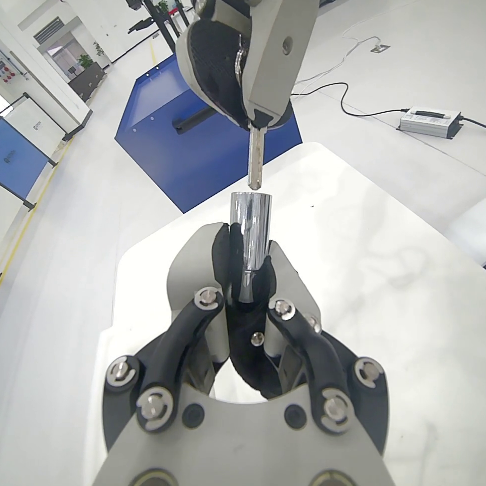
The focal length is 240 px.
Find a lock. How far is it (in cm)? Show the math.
Position in the image: (248, 230)
Opposite edges: (246, 272), (251, 192)
Span in the image = √((251 - 246)² + (272 - 192)²) = 80 px
Physical span ≈ 3.6 cm
Depth = focal length · physical span / span in the image = 240 · 3.6 / 80 = 10.8 cm
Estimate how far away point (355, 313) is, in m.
0.321
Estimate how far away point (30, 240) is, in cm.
278.4
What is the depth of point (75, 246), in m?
2.164
